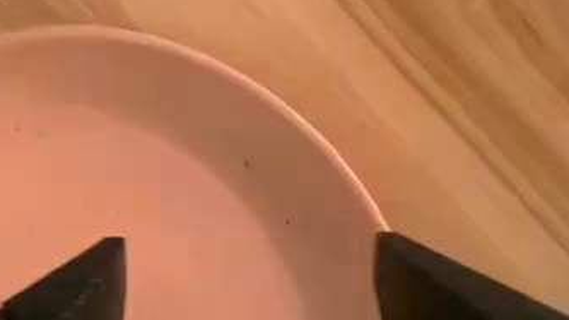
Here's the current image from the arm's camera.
| sensor-to-spot at pixel [334, 303] distance | 16.8 centimeters |
| depth of the spot at pixel [4, 62] | 15.2 centimeters |
| depth at the spot at pixel [199, 64] | 15.5 centimeters |
| the spot at pixel [537, 165]–the spot at pixel [246, 288] distance | 9.0 centimeters |
| range to the spot at pixel [308, 288] | 16.9 centimeters |
